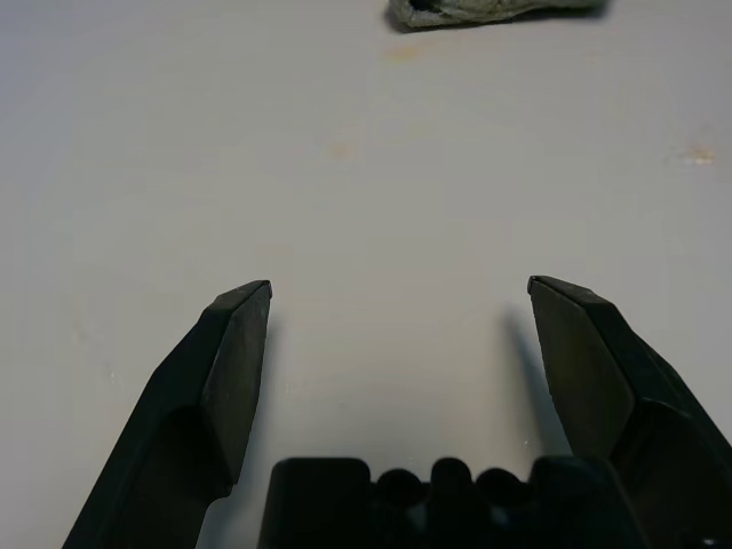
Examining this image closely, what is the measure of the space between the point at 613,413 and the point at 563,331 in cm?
2.6

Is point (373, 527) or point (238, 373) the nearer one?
point (373, 527)

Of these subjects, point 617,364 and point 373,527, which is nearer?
point 373,527

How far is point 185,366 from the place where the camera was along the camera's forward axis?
79 mm

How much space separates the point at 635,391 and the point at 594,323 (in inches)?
0.75

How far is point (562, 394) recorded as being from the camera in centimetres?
10.4

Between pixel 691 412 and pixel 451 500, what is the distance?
44 mm

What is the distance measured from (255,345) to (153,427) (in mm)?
40

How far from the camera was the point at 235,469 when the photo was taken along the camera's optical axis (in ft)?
0.28

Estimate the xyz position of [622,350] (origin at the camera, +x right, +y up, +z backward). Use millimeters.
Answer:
(49, -14, -85)

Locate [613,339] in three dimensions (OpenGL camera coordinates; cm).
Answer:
(4.8, -1.2, -8.8)

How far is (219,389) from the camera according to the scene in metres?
0.08

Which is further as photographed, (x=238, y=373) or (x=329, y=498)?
(x=238, y=373)

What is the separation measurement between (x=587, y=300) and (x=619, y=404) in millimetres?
27

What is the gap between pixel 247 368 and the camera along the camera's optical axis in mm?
100

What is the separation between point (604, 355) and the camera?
0.09 meters

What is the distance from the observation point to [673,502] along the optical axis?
7.3 centimetres

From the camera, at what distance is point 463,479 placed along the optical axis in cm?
6.1

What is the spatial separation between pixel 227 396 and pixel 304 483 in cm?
3.1

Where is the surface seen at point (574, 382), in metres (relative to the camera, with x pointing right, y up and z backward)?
(0.046, -0.023, -0.098)

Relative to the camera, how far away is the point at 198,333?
87 mm
